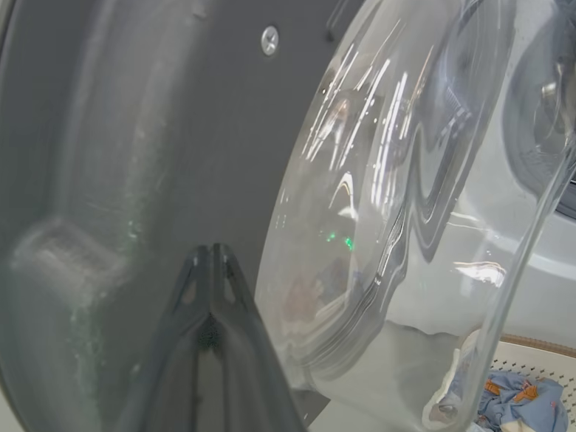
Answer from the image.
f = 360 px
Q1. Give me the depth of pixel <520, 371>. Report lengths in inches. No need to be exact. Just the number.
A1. 23

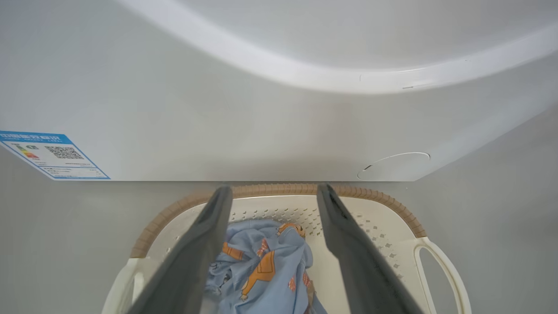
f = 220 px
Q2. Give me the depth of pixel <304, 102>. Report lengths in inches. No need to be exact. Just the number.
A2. 7

